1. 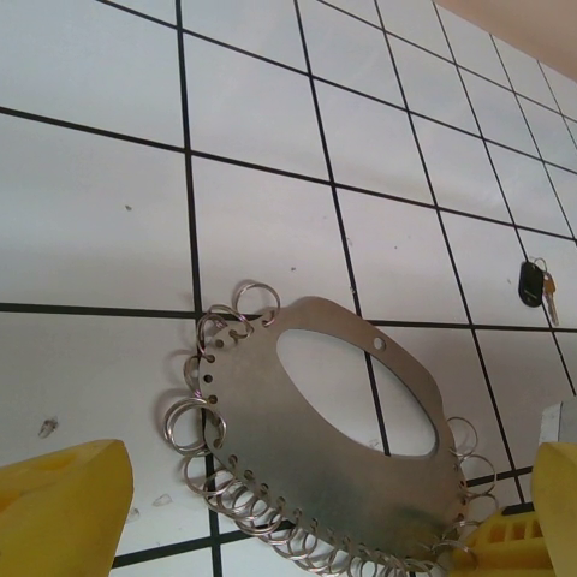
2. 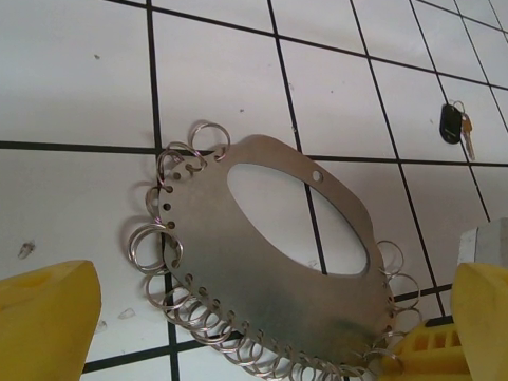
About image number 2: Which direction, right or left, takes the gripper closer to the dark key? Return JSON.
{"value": "right"}
